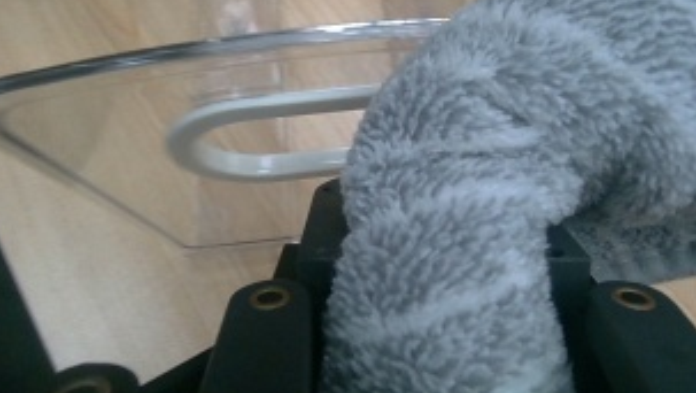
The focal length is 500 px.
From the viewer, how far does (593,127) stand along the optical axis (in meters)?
0.08

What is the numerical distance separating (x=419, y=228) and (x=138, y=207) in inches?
7.55

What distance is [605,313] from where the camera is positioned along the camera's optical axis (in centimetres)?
6.6

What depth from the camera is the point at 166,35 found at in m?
0.26

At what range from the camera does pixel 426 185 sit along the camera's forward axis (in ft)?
0.24

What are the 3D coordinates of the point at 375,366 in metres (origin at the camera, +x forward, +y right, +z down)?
(0.068, 0.004, 0.023)

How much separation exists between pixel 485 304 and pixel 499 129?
0.088 ft

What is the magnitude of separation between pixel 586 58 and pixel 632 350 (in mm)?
43

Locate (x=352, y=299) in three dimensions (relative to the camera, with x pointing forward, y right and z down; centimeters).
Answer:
(7.3, 0.1, 1.5)

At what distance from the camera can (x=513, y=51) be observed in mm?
77

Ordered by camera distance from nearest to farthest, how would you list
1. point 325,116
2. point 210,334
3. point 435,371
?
point 435,371 → point 210,334 → point 325,116

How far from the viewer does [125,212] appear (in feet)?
0.76

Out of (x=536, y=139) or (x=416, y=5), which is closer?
(x=536, y=139)

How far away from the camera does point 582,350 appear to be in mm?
71

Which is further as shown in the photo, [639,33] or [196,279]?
[196,279]

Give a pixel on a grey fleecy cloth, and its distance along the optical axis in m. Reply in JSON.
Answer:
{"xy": [531, 178], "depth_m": 0.076}

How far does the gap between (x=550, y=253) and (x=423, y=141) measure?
27mm

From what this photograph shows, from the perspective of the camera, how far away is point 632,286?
0.07m
